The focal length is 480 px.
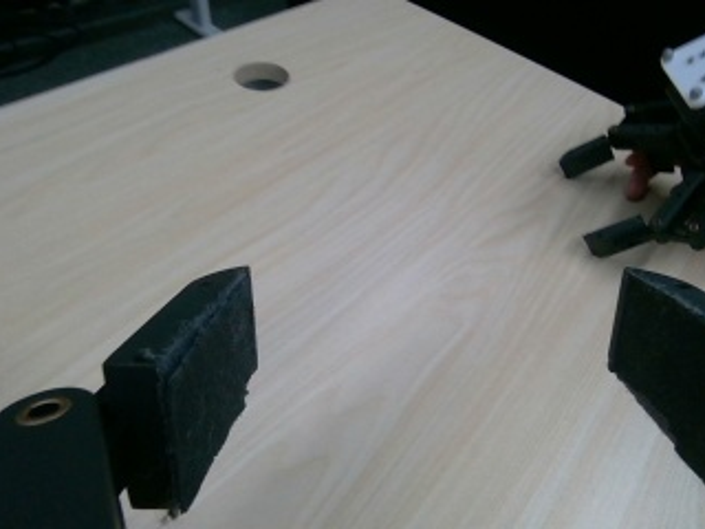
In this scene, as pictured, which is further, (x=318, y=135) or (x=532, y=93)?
(x=532, y=93)

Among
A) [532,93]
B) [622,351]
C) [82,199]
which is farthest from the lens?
[532,93]

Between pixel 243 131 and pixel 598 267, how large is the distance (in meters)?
0.292

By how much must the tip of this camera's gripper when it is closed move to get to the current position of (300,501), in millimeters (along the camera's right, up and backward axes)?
(-43, -103, -112)

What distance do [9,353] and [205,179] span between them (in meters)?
0.159

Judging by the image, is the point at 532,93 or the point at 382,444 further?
the point at 532,93

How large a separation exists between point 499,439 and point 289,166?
0.242m

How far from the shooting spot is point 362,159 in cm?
38.2

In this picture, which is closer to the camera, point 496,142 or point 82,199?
point 82,199

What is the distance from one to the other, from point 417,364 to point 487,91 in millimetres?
313

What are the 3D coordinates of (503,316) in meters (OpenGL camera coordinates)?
(0.096, -0.033, -0.298)

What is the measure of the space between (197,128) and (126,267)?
0.462 feet

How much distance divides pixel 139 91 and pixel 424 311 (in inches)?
12.01

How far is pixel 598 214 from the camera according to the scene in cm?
36.5

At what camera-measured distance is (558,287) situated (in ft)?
1.038

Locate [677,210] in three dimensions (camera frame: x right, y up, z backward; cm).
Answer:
(21.1, 3.5, -29.2)

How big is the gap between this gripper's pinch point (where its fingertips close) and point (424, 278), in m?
0.201

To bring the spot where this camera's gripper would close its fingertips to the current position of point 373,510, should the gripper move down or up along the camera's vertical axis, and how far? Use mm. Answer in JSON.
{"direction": "down", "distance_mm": 108}

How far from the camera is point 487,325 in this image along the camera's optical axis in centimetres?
29.3

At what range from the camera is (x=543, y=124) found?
0.436 meters

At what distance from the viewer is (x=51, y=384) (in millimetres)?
252

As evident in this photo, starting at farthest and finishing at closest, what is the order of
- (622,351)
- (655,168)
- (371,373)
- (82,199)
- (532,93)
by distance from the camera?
(532,93) > (655,168) > (82,199) > (371,373) > (622,351)

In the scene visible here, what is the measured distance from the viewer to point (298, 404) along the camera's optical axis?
0.253m

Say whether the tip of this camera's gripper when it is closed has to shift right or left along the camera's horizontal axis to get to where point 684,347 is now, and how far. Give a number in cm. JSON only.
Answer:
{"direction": "right", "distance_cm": 3.5}

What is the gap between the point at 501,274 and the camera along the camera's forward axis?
32.0cm

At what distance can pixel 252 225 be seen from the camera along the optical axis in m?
0.329

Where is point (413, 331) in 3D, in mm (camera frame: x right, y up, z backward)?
(37, -40, -286)
